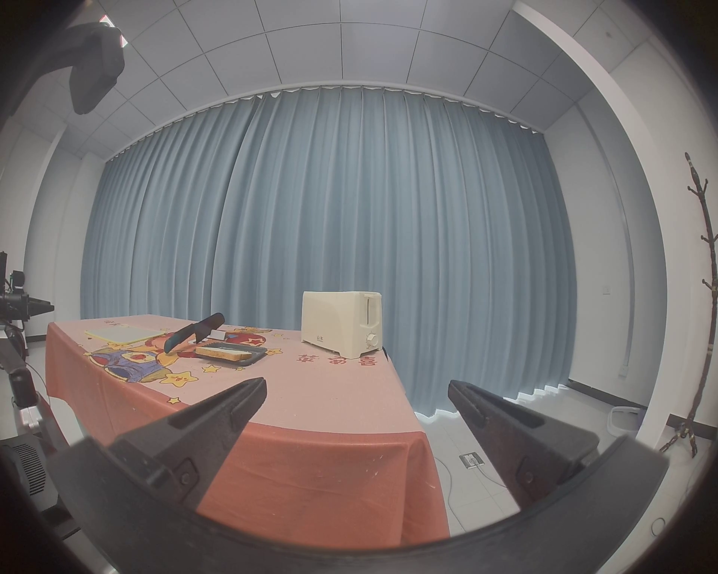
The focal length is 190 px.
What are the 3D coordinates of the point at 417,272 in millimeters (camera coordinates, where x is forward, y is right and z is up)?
(1262, 383, 96)

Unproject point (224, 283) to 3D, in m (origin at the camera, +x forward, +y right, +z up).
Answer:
(1.217, -0.959, 0.026)

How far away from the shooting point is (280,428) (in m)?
0.181

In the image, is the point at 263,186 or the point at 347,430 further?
the point at 263,186

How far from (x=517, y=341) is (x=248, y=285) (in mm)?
2078

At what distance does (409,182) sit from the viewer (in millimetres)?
1287

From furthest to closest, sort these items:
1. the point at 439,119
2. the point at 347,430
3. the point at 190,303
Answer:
the point at 439,119
the point at 190,303
the point at 347,430

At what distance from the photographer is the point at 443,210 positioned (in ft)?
4.202

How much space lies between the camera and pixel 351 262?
124.7 cm

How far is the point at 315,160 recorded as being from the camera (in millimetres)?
1296

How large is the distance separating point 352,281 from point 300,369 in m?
0.900

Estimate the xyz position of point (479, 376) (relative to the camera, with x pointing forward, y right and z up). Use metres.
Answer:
(1.255, 0.911, -0.685)

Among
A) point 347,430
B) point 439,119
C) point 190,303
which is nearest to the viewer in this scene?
point 347,430

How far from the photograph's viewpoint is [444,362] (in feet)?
4.125

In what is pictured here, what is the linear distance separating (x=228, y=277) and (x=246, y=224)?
1.329 ft

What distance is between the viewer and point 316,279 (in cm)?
124.4

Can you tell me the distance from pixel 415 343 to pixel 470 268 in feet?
2.146

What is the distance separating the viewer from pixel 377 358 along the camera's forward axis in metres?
0.451

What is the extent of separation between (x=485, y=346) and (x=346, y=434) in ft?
4.812

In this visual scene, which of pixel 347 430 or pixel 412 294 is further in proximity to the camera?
pixel 412 294

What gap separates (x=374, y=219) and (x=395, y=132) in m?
0.812

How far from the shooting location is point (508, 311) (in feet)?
4.081
